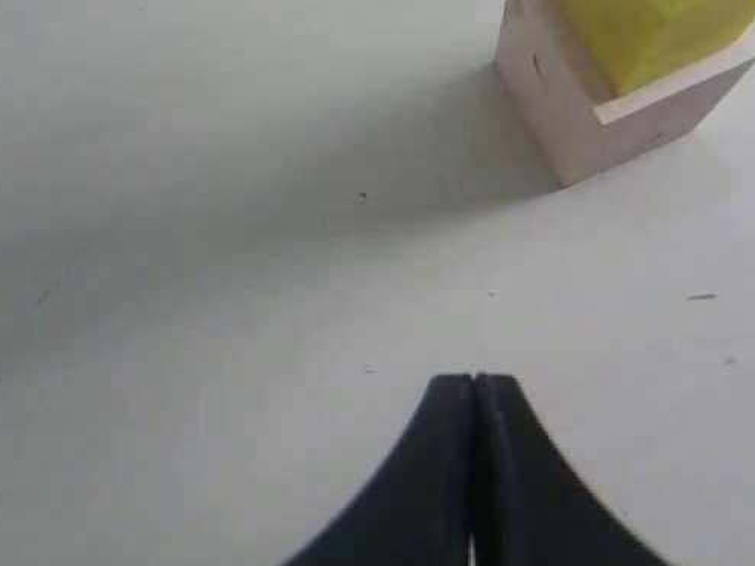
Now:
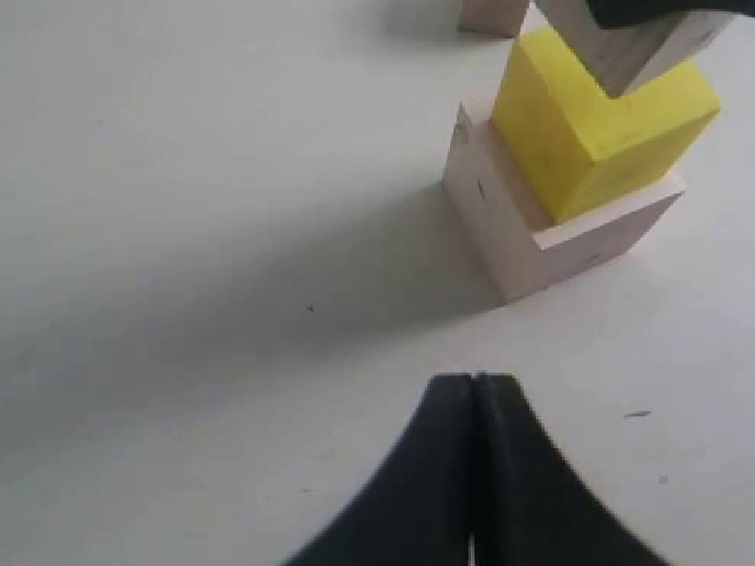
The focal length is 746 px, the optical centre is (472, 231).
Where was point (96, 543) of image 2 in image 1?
[170, 424]
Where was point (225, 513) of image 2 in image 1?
[291, 395]
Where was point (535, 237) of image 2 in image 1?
[596, 110]
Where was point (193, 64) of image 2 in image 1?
out of view
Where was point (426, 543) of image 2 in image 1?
on the gripper
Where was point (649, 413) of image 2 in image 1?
[713, 295]
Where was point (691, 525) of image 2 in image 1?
out of view
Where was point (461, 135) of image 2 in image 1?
[514, 5]
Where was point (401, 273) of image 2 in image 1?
[454, 159]
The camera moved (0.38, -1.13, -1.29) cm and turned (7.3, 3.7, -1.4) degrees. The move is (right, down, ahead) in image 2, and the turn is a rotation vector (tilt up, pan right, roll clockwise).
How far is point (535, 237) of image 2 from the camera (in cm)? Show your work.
Same point in image 1: (596, 110)
Lens distortion: small
With the camera's turn undone = (596, 110) rotated by (-7.3, -3.7, 1.4) degrees = (547, 209)
Parallax in y = 209 - 237 = -28 px
Pixels from centre = 209 - 231 = -22 px
Depth = (focal length · move down - pixels from centre · move ahead) / parallax = (746 · (-1.13) - (-22) · (-1.29)) / (-28) = (-842.98 - 28.38) / (-28) = -871.36 / (-28) = 31.1 cm
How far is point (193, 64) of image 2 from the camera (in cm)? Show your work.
Same point in image 1: out of view, so can't triangulate
Depth ≈ 41.8 cm
